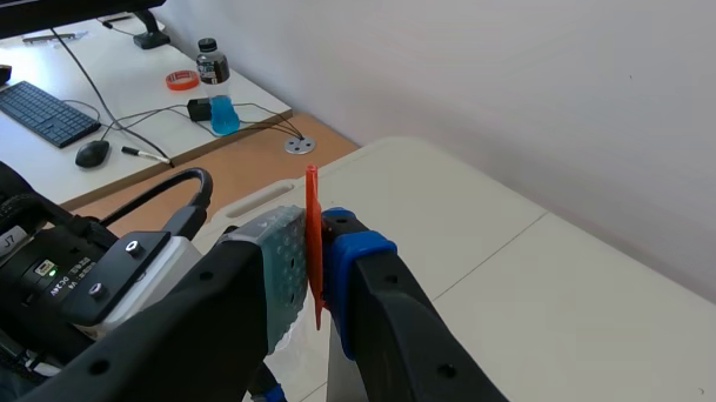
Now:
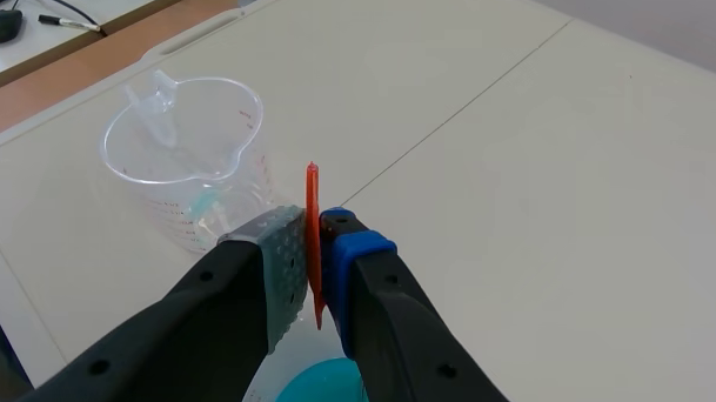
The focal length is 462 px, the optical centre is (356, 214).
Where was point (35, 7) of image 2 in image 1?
[120, 139]
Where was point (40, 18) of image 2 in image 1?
[123, 149]
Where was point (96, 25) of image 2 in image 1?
[167, 158]
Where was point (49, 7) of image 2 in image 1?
[131, 140]
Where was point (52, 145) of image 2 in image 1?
hidden
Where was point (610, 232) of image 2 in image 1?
[560, 399]
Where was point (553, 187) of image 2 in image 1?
[519, 357]
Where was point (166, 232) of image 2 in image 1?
hidden
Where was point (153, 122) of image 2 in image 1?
hidden
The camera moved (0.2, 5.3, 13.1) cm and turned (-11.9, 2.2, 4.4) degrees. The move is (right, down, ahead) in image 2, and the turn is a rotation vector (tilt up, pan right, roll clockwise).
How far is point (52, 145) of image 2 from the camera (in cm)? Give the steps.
Same point in image 1: hidden, so can't triangulate
Depth by eye ≈ 38.5 cm
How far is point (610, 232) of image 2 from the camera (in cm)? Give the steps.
Same point in image 1: (560, 399)
Lens distortion: small
With the camera's turn undone = (560, 399) rotated by (11.9, -2.2, -4.4) degrees = (538, 279)
Parallax in x = 538 - 610 = -72 px
Pixels from centre = 538 - 356 = 182 px
Depth = (focal length · move right - pixels from centre · move ahead) / parallax = (462 · 0.2 - 182 · 13.1) / (-72) = (92.4 - 2384.2) / (-72) = -2291.8 / (-72) = 31.8 cm
